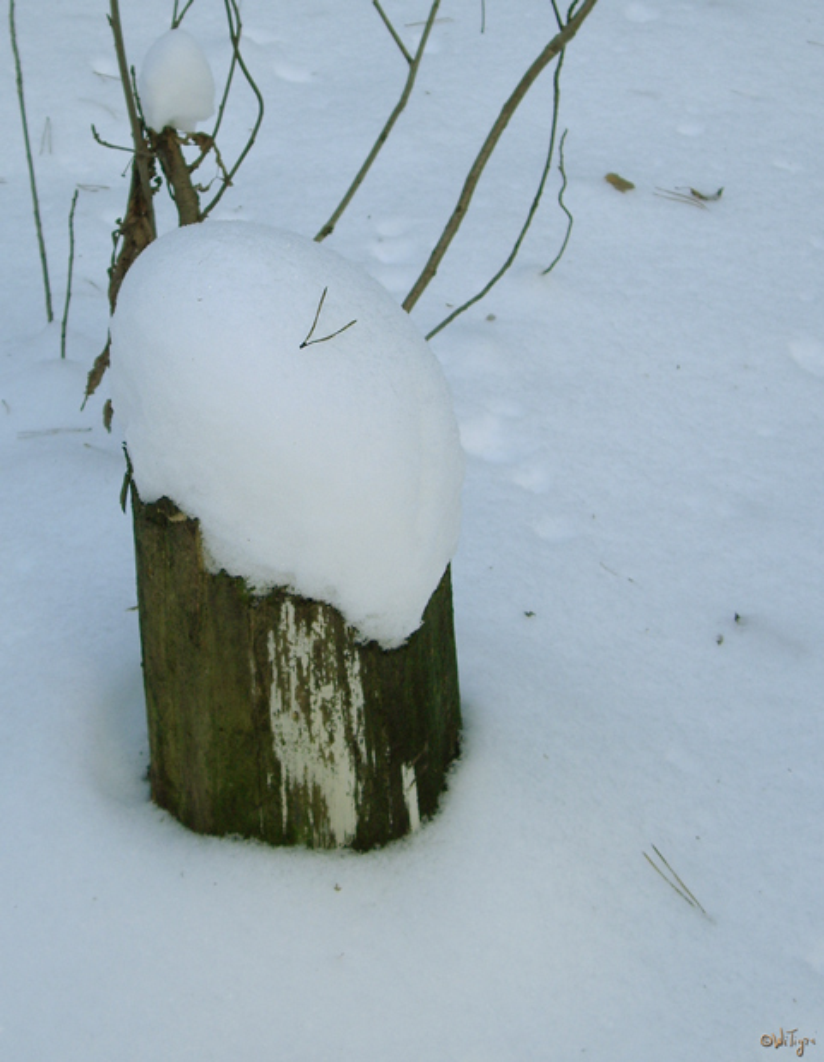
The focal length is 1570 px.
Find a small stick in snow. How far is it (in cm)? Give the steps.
Position in the image: (672, 884)
Edge pixels: (644, 852), (711, 920)
Span in the image = √((711 − 644)² + (920 − 852)²) = 95 px
Physical span ≈ 6.4 cm
Depth = focal length × physical span / span in the image = 1570 × 6.4 / 95 = 105.8 cm
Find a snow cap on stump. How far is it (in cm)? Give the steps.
Position in the image: (290, 420)
Edge pixels: (160, 242), (423, 605)
Span in the image = √((423 − 160)² + (605 − 242)²) = 448 px
Physical span ≈ 27.3 cm
Depth = focal length × physical span / span in the image = 1570 × 27.3 / 448 = 95.7 cm
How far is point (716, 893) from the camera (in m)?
1.055
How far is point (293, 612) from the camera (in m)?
0.973
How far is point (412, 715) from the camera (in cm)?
103.4
